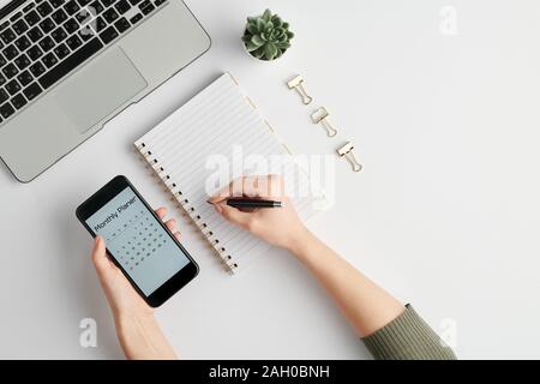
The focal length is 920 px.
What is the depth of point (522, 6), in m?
1.14
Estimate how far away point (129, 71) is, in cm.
107.3
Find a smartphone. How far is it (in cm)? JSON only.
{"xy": [138, 241], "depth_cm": 106.8}
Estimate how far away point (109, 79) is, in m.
1.07
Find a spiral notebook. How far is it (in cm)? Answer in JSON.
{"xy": [209, 157], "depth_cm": 109.4}
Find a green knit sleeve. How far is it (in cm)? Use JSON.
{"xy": [407, 340], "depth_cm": 107.6}
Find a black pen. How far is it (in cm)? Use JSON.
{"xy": [252, 203], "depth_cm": 105.6}
